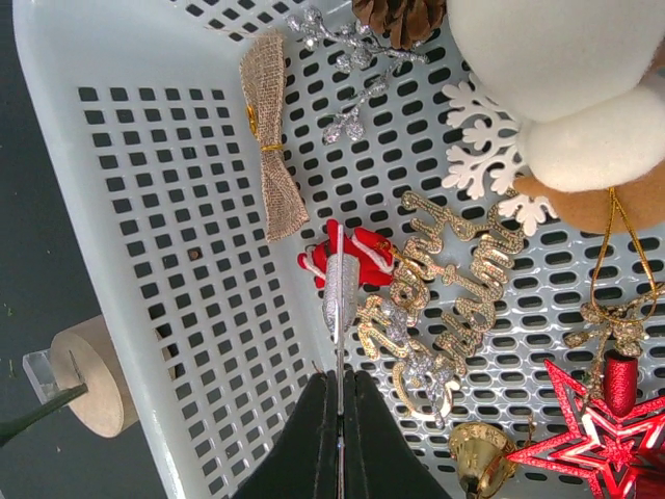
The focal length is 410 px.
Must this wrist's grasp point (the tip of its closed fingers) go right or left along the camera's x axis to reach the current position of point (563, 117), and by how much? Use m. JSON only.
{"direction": "right", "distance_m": 0.082}

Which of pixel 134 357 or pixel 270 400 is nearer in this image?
pixel 134 357

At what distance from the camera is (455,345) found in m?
0.208

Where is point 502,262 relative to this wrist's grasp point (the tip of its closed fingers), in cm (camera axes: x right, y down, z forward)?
(7.8, -2.8, 9.3)

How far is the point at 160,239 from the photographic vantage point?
19.9 cm

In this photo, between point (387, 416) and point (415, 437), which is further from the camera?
point (415, 437)

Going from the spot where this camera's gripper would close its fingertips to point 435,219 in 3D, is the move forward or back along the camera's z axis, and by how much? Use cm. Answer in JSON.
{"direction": "forward", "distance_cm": 10.5}

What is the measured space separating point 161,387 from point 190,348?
0.072ft

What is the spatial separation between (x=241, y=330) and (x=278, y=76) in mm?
136

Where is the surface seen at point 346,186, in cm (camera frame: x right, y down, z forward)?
(1.0, -3.5, 22.5)

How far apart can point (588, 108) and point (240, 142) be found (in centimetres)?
17.3

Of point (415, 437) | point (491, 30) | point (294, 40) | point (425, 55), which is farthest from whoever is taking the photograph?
point (415, 437)

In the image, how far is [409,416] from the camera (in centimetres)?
23.8

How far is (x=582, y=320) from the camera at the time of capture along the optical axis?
183 millimetres

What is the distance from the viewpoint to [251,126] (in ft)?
0.751

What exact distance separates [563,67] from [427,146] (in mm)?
71

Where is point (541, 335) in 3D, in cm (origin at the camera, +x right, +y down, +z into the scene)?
(10.4, 4.1, 19.6)

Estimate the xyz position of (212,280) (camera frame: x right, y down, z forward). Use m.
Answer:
(-0.061, 0.016, 0.216)

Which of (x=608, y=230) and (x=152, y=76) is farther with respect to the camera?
(x=152, y=76)

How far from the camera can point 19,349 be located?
1.586 ft

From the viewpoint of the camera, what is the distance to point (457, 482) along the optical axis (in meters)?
0.231

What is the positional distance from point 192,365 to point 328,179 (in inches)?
4.77

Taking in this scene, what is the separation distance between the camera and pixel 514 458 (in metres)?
0.201

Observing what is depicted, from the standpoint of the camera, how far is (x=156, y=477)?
1.313 ft

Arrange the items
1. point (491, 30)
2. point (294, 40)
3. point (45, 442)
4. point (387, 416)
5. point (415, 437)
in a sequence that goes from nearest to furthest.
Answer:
point (387, 416), point (491, 30), point (294, 40), point (415, 437), point (45, 442)

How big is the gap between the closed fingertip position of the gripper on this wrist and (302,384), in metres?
0.163

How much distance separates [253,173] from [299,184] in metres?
0.029
